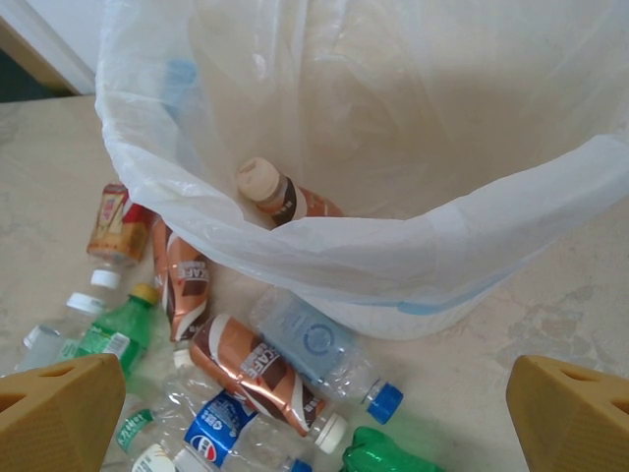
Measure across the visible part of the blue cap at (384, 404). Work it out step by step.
Physical span ≈ 3.1 cm
Opposite edges: (374, 418), (396, 389)
Span in pixels = sqrt((396 - 374)^2 + (418 - 389)^2) = 36 px
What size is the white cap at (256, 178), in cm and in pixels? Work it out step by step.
Physical span ≈ 3.3 cm
Opposite edges: (243, 164), (272, 194)
Span in pixels = sqrt((272 - 243)^2 + (194 - 164)^2) = 42 px
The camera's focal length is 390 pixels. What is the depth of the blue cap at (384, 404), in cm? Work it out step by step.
Distance from the camera = focal length * physical span / span in pixels = 390 * 3.1 / 36 = 33.6 cm
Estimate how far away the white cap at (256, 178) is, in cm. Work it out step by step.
Distance from the camera = focal length * physical span / span in pixels = 390 * 3.3 / 42 = 30.6 cm
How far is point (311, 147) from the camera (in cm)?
40.6
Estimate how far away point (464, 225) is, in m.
0.11
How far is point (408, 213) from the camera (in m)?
0.43
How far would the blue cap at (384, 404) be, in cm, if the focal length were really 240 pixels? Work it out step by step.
Distance from the camera = focal length * physical span / span in pixels = 240 * 3.1 / 36 = 20.7 cm
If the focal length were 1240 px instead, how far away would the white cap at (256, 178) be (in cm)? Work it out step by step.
Distance from the camera = focal length * physical span / span in pixels = 1240 * 3.3 / 42 = 97.4 cm
